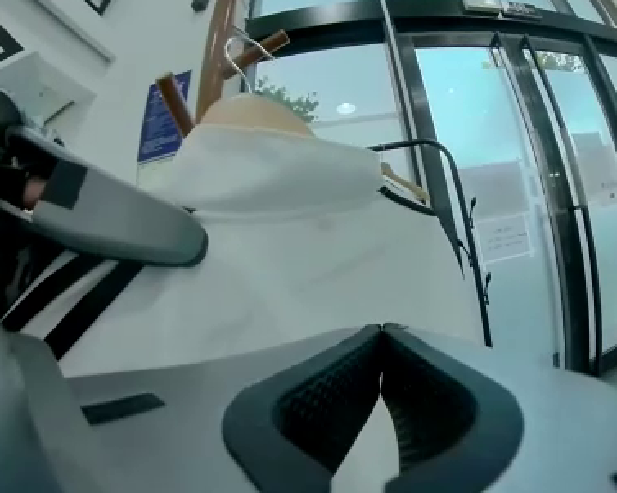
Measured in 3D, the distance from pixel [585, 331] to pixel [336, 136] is 189.1 cm.
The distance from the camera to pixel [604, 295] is 83.9 cm.
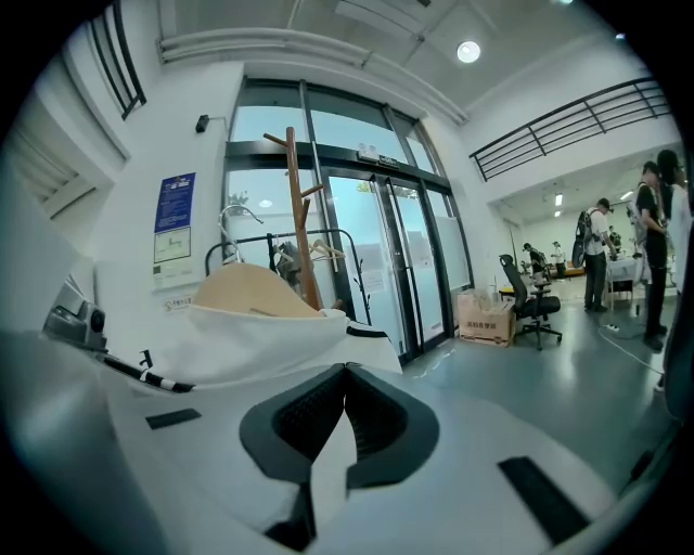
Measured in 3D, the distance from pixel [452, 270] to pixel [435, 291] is 61.1 cm.
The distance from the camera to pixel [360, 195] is 176.7 cm.
